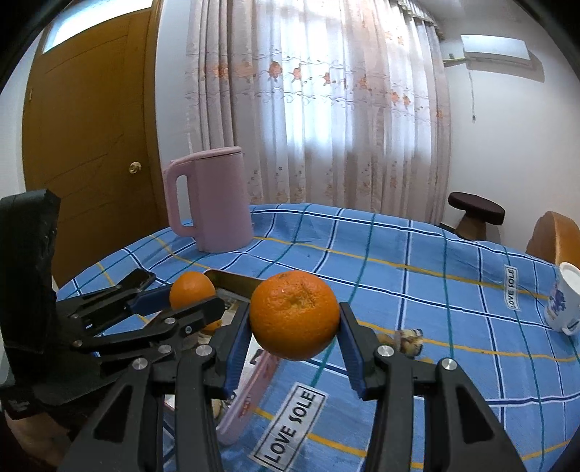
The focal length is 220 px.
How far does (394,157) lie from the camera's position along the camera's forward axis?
1486mm

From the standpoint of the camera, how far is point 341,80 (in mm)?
1054

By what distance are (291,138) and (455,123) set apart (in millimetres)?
1981

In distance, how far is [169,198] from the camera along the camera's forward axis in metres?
0.378

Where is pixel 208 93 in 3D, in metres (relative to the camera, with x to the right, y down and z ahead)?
(-0.376, -0.706, 0.768)

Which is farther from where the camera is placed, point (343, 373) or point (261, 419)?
point (343, 373)

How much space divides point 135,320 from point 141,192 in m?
0.892

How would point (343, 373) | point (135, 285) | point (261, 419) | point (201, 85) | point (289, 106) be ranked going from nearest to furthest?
point (261, 419), point (343, 373), point (135, 285), point (201, 85), point (289, 106)

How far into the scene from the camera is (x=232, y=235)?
1.521 ft

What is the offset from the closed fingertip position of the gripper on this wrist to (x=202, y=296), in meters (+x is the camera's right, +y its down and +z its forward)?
(-0.067, -0.002, 0.023)

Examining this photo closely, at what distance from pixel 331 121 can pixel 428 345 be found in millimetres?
1289

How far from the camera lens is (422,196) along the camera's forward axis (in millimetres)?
1815

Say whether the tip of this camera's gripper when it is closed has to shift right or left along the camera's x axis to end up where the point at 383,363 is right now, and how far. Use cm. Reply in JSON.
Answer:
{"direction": "right", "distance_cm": 3.2}

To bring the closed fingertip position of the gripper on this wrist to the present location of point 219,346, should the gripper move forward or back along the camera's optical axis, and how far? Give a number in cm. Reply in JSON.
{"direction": "back", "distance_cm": 4.9}

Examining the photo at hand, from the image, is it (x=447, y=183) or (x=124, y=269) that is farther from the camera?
(x=447, y=183)

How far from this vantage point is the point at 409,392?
0.051 metres

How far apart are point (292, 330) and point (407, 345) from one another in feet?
0.594

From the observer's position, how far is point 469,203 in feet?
4.729

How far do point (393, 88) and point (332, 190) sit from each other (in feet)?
3.260

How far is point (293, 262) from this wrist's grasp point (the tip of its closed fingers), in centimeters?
28.5

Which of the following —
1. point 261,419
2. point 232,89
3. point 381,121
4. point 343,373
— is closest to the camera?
point 261,419

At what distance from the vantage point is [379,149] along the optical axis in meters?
1.349

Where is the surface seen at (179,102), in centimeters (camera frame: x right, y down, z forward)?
(-50.6, -66.0, 74.1)

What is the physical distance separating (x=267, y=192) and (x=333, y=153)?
47.9 centimetres

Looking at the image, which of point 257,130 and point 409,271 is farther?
point 257,130

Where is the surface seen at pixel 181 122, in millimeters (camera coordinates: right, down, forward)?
(-497, -570, 784)

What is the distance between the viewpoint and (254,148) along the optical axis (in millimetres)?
1002
